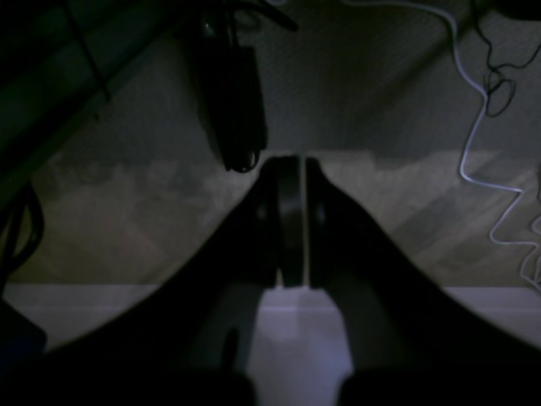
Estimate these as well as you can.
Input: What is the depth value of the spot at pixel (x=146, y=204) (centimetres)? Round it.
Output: 85 centimetres or so.
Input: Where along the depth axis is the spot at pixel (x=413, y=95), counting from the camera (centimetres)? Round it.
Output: Depth: 57 centimetres.
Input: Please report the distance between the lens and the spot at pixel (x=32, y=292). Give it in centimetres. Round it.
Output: 127 centimetres from the camera.
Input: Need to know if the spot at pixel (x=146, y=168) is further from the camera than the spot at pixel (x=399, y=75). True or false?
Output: true
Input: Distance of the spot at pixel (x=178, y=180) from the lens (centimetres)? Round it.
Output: About 78 centimetres.
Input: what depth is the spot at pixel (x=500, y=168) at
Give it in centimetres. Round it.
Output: It's about 69 centimetres away.
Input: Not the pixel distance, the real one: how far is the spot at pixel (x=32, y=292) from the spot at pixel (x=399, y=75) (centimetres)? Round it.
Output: roughly 147 centimetres
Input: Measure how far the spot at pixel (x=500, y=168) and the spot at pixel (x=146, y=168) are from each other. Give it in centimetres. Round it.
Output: Somewhere around 84 centimetres.
